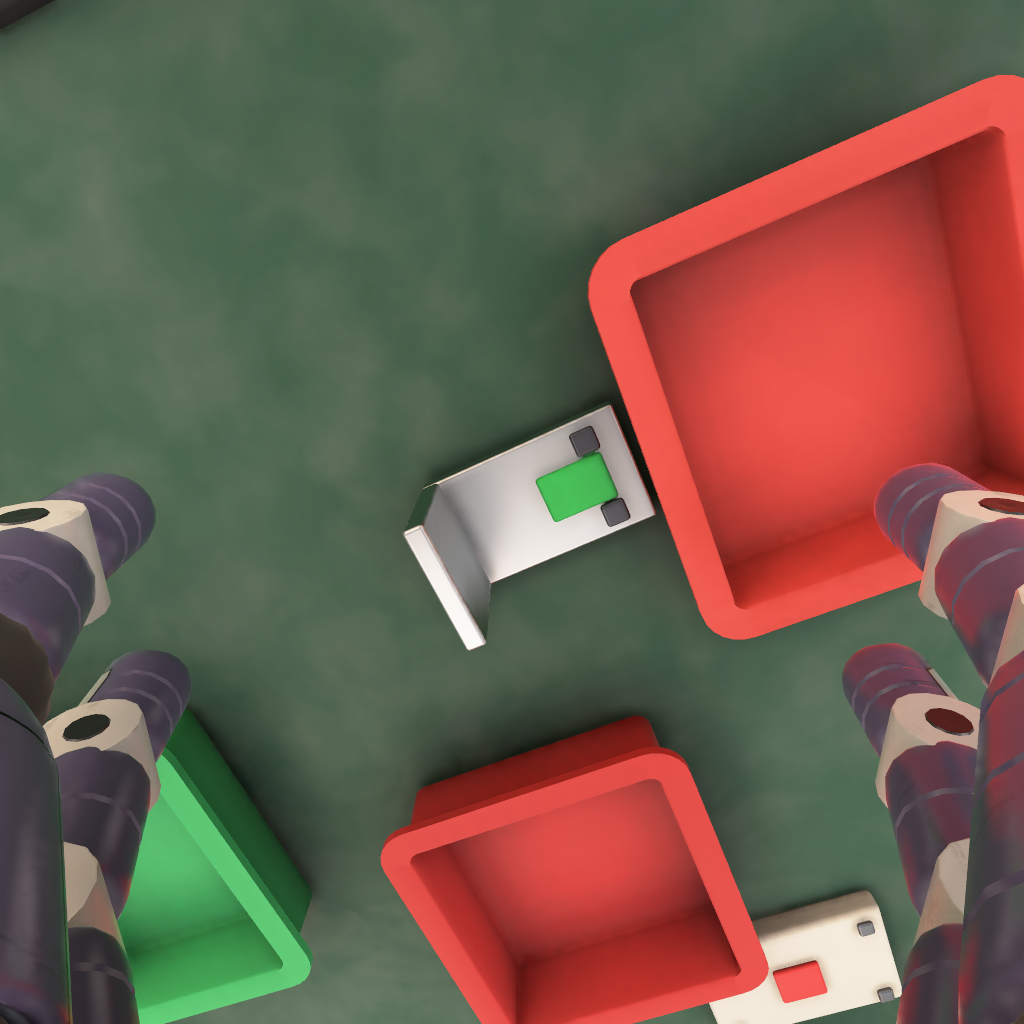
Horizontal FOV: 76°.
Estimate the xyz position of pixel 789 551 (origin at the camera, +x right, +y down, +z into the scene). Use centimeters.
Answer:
(11.3, 1.6, 26.5)

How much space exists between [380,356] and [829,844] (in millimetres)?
322

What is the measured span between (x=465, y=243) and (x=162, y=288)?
114mm

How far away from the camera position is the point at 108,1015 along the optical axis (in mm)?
107

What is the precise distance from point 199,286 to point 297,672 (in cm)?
16.8

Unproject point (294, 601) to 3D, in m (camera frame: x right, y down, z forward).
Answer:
(-0.095, 0.039, 0.287)

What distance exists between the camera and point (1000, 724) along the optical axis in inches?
3.46

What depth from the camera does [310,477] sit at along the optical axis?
0.267 metres

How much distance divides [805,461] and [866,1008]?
1.094 ft

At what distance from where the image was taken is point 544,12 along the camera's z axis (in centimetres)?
21.4

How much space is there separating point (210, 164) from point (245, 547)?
146 millimetres

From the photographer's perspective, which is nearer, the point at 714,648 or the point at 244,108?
the point at 244,108

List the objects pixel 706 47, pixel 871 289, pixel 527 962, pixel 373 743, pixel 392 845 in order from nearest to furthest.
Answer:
pixel 706 47 < pixel 871 289 < pixel 392 845 < pixel 373 743 < pixel 527 962

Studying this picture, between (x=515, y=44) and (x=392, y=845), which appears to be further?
(x=392, y=845)

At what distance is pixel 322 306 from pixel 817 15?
0.194m

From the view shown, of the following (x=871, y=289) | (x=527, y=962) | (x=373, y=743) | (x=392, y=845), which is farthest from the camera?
(x=527, y=962)

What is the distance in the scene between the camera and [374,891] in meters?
0.344

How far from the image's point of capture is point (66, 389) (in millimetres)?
256

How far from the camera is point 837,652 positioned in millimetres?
294

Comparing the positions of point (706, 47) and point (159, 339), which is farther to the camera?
point (159, 339)

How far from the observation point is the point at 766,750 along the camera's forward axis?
312mm

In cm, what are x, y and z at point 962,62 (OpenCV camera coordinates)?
(15.0, -15.0, 21.8)

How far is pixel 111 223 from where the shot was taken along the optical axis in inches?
9.28
